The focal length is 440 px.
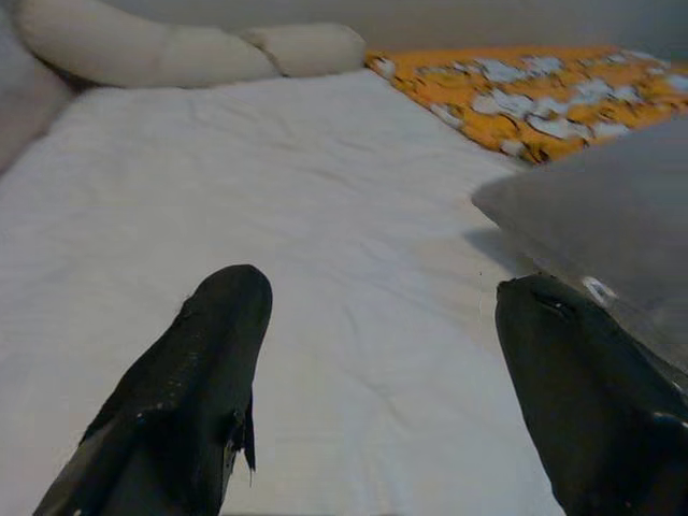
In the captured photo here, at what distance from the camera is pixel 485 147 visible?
685mm

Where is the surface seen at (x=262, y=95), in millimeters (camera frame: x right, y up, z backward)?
(-167, 331, -886)

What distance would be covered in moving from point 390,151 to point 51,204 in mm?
461

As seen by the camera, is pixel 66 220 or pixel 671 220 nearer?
pixel 671 220

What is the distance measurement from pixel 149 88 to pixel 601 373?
1.03 meters

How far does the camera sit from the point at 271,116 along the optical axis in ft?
2.60

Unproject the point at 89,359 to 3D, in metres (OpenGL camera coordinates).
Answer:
(-0.196, -0.077, -0.338)

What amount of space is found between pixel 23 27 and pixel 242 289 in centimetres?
104.2

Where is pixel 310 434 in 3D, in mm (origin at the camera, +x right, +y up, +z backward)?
(-23, -115, -289)

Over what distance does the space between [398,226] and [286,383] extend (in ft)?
0.80

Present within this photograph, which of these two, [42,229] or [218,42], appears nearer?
[42,229]

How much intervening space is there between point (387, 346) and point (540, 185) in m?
0.20

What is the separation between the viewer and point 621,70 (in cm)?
104.5

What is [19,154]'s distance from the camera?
654mm

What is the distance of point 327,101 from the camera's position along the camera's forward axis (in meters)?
0.86

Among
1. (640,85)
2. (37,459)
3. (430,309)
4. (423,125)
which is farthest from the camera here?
(640,85)

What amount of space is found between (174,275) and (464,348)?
275 mm

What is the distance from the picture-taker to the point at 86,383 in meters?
0.32

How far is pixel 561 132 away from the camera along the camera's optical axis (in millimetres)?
709

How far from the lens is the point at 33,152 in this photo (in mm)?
663

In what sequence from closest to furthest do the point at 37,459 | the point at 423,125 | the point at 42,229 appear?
the point at 37,459
the point at 42,229
the point at 423,125

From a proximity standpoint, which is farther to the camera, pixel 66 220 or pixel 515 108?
pixel 515 108

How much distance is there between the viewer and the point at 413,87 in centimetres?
90.6
